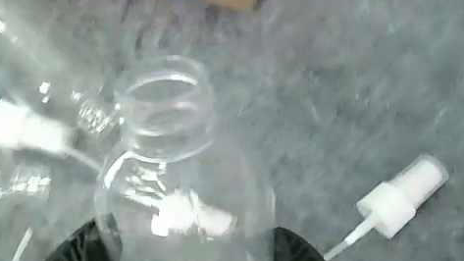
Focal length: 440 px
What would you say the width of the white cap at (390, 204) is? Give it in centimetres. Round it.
2 centimeters
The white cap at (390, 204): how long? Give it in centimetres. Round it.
5 centimeters
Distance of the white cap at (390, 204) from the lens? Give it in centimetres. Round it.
23 centimeters
